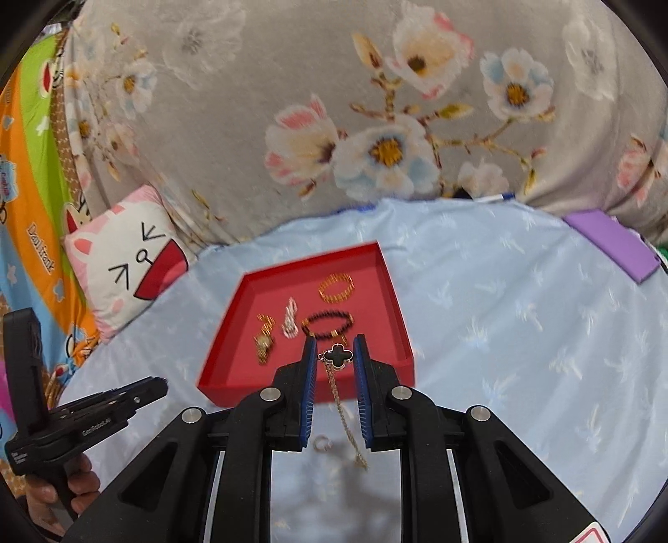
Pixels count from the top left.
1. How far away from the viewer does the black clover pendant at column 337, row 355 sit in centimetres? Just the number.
12.6
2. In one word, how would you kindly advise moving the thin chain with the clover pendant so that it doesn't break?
Gently
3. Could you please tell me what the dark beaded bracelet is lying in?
In the red tray
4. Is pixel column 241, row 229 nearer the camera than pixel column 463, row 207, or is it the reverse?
pixel column 463, row 207
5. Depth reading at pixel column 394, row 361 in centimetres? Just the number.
27.6
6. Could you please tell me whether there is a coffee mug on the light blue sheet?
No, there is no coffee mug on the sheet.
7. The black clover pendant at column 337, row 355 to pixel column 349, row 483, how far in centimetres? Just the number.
15.0
